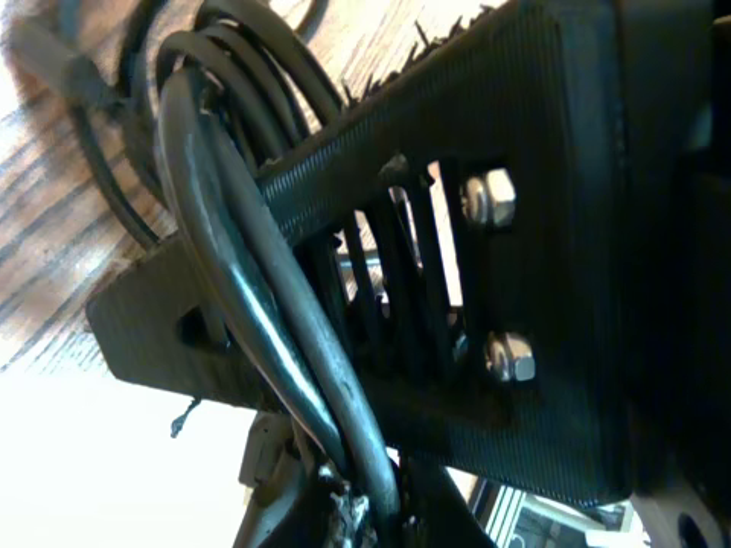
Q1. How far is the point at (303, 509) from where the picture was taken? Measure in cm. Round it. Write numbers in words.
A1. six centimetres

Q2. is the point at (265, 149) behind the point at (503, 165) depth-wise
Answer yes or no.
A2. yes

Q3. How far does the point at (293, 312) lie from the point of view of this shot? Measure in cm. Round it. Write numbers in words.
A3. seven centimetres

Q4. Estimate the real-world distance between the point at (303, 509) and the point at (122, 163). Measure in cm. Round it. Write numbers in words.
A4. twelve centimetres

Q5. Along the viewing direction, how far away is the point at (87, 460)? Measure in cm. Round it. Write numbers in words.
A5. fifteen centimetres

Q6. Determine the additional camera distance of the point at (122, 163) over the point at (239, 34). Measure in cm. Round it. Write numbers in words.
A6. six centimetres

